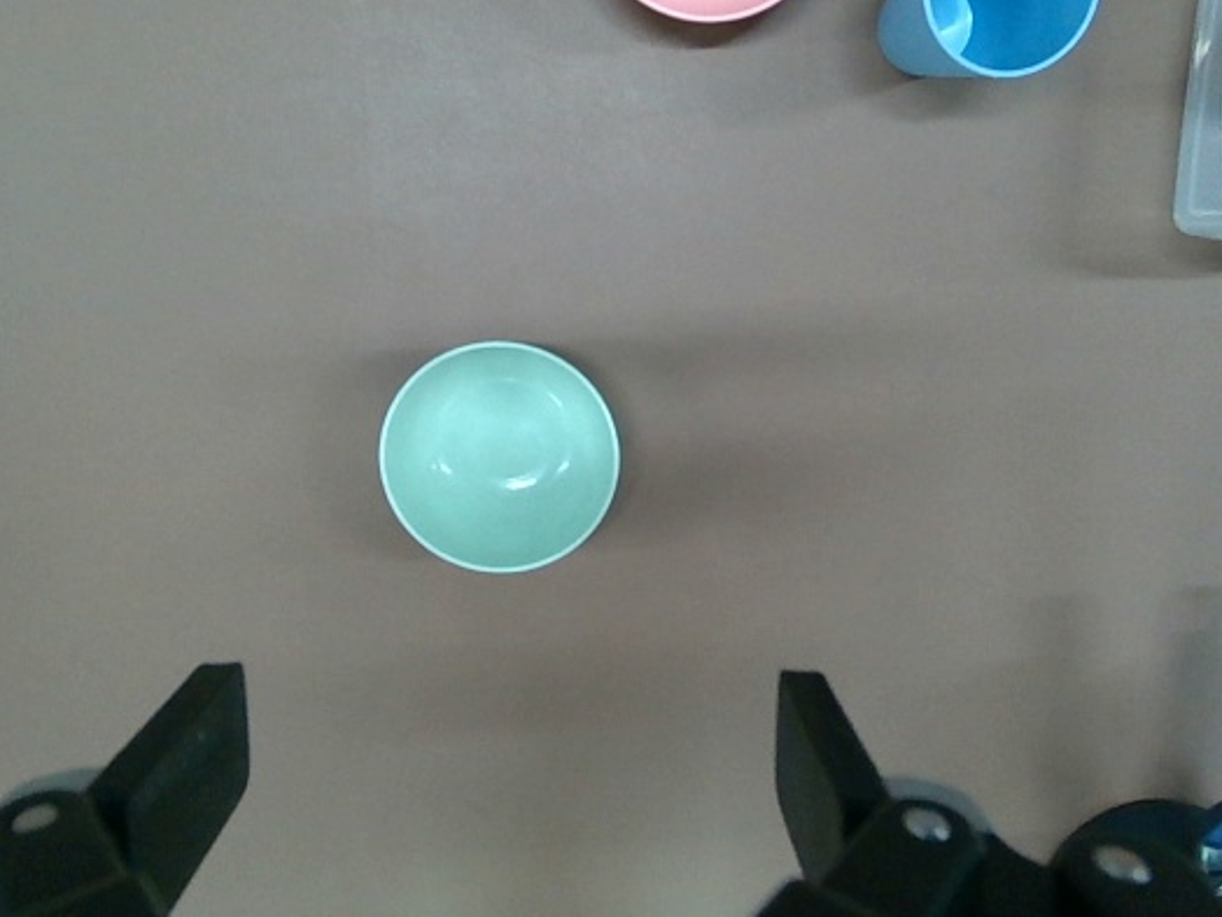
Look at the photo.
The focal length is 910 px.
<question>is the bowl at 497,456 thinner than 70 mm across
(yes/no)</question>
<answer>No</answer>
